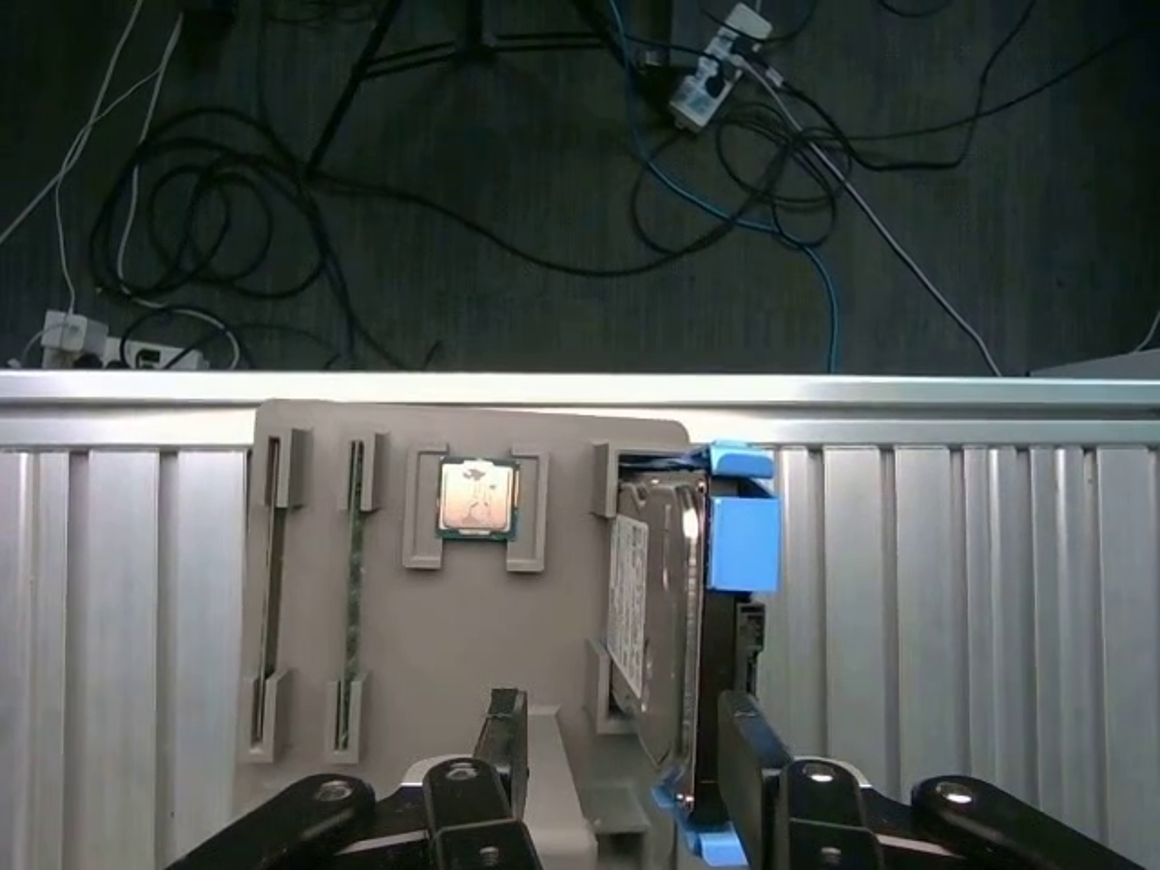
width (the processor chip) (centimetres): 3.5
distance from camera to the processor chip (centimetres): 33.1
